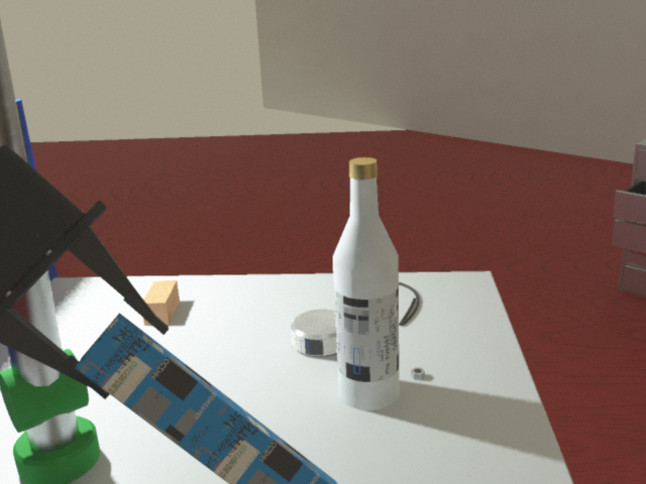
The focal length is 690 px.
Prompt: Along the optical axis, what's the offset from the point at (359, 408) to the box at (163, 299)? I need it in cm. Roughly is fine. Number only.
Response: 22

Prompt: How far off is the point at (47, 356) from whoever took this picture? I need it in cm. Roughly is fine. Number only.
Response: 43

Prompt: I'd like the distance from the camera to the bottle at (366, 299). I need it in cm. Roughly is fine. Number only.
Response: 79

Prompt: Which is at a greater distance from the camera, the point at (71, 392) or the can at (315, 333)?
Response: can at (315, 333)

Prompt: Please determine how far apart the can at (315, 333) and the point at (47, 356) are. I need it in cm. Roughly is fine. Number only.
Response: 55

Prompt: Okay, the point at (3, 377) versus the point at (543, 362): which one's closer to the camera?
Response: point at (3, 377)

